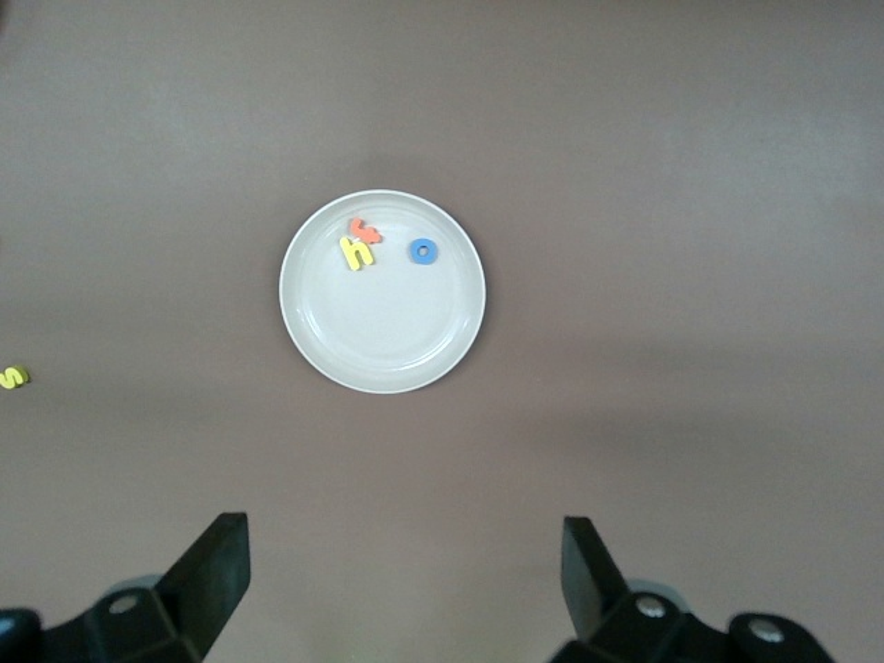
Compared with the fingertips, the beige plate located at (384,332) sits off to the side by 1.9 inches left.
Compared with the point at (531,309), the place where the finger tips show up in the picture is lower.
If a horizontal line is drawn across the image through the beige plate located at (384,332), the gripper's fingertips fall below it.
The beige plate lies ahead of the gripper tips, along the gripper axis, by 15.2 inches.
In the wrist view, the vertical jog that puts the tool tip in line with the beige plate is 0.7 inches up.
